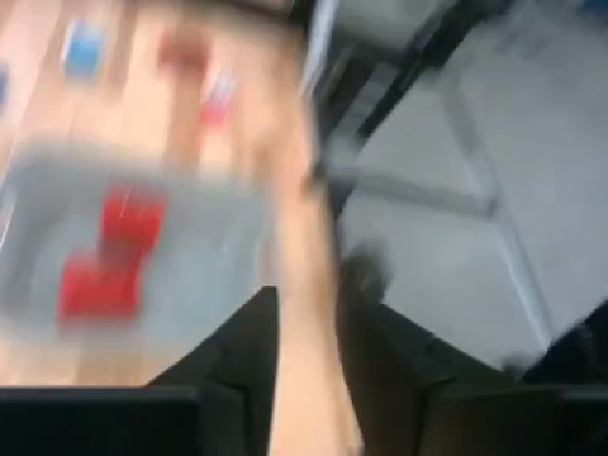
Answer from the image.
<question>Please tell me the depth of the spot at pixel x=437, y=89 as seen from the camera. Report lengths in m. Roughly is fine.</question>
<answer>2.56 metres.</answer>
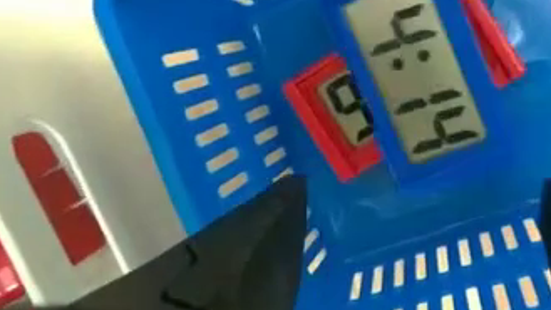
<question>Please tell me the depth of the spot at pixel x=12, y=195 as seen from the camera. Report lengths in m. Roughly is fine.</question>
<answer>0.12 metres.</answer>
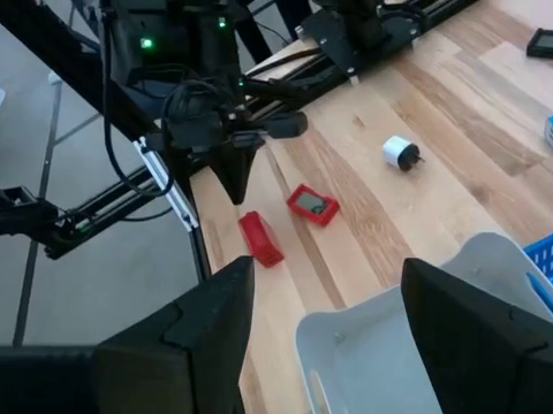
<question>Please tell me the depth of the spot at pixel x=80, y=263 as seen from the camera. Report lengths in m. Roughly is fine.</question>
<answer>2.22 metres.</answer>
